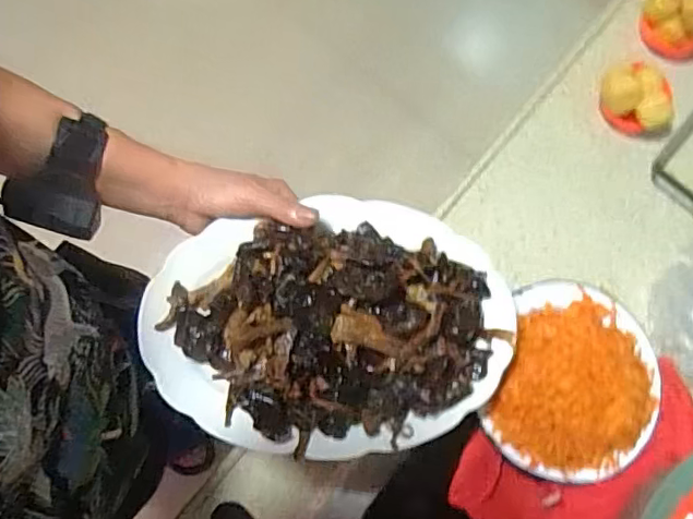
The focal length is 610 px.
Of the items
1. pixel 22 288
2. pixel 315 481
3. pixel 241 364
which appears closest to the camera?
pixel 22 288

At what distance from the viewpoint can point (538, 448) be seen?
0.526 m

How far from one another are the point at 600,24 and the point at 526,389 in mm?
491

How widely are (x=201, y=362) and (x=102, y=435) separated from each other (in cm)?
9.0

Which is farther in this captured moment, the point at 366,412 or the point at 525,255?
the point at 525,255

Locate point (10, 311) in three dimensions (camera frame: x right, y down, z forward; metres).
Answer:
(-0.183, 0.028, 0.331)

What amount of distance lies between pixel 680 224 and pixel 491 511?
15.34 inches

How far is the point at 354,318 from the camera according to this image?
1.468 feet

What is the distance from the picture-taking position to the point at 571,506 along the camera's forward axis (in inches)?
20.74

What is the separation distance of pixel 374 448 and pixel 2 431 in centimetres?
25.8

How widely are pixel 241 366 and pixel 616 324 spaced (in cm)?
34.4

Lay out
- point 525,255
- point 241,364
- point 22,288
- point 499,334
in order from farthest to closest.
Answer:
point 525,255 → point 499,334 → point 241,364 → point 22,288

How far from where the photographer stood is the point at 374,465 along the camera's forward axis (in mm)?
618

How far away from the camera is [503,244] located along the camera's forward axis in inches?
27.14

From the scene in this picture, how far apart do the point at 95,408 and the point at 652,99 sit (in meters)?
0.643

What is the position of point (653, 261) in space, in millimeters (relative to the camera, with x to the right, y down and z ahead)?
(341, 2, 678)

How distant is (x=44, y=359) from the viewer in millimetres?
357

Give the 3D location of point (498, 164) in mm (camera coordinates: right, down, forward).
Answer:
(175, -110, 706)

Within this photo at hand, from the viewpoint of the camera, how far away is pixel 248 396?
0.461 metres

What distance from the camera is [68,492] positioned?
382 mm

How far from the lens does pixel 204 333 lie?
0.487 m

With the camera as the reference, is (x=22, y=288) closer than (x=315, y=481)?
Yes

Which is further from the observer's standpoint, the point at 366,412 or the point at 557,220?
the point at 557,220
